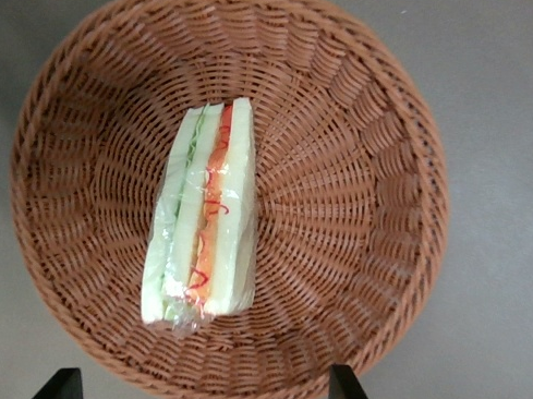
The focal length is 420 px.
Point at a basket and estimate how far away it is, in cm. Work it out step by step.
Location: (355, 206)
Opposite edges: (11, 193), (447, 193)
Size in pixels = 447 - 11 = 436 px
True size: about 28.7 cm
Depth = focal length * true size / size in pixels = 420 * 28.7 / 436 = 27.6 cm
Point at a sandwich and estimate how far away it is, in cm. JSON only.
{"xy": [202, 222], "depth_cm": 23.5}
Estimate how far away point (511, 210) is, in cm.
30.7
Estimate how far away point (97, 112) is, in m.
0.302
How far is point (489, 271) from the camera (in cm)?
32.1
